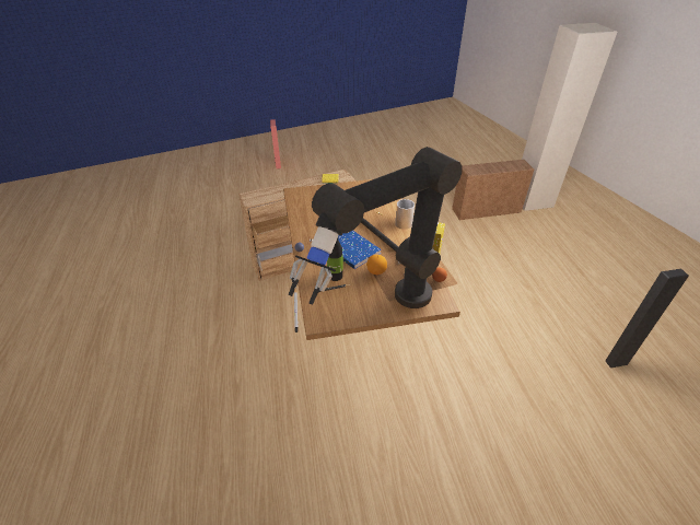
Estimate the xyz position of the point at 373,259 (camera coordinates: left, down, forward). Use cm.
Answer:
(-9.1, -1.1, 171.0)

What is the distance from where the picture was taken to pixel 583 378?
232.5 centimetres

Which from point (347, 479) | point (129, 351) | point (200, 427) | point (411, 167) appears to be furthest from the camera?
point (129, 351)

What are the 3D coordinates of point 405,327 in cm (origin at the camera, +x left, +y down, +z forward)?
(-32.4, 38.2, 259.1)

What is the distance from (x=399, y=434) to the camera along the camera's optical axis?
209.5cm

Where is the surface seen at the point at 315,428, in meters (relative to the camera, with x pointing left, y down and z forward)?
(0.165, 0.795, 2.121)

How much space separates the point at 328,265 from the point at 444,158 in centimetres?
62.1

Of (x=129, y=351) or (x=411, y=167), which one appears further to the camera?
(x=129, y=351)

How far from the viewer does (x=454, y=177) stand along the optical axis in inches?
51.78

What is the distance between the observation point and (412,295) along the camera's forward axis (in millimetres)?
1609

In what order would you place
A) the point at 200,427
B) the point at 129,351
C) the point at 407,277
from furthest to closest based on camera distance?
the point at 129,351, the point at 200,427, the point at 407,277

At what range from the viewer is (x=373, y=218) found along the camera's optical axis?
204.2 cm

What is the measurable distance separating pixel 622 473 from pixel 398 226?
1.476 metres

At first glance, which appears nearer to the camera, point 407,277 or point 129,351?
point 407,277

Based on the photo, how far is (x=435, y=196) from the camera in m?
1.345

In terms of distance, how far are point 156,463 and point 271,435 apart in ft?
1.700

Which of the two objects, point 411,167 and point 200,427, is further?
point 200,427

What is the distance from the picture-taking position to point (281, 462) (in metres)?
1.998

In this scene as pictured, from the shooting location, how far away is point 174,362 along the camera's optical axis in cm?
240.8

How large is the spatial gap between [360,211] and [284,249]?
1.720m

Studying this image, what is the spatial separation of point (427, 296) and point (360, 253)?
0.357 m

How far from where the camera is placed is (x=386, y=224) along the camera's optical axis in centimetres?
200.4

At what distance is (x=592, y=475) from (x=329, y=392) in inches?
49.09
